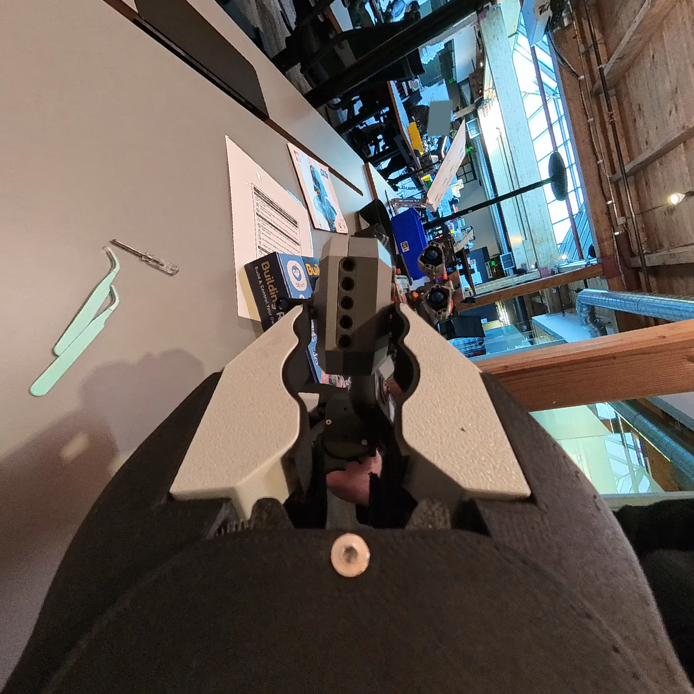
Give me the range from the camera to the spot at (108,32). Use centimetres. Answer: 31.7 cm
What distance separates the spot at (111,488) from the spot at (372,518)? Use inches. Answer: 11.7 in
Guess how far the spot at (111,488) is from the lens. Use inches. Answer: 2.5 in
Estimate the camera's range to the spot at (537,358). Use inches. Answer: 42.1 in
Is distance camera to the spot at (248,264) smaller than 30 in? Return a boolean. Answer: true
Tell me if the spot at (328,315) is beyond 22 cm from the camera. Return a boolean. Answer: false
